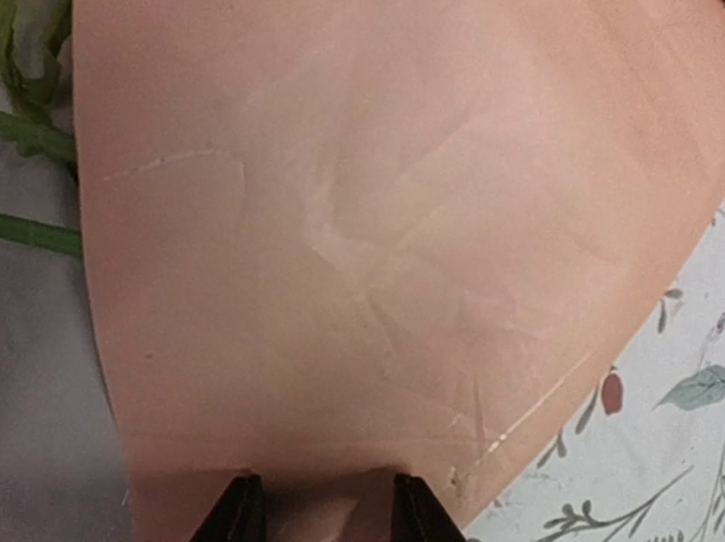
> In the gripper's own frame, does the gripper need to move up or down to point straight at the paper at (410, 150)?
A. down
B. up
B
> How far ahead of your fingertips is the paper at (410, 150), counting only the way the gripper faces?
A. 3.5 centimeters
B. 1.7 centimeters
A
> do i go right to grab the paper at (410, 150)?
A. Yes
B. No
A
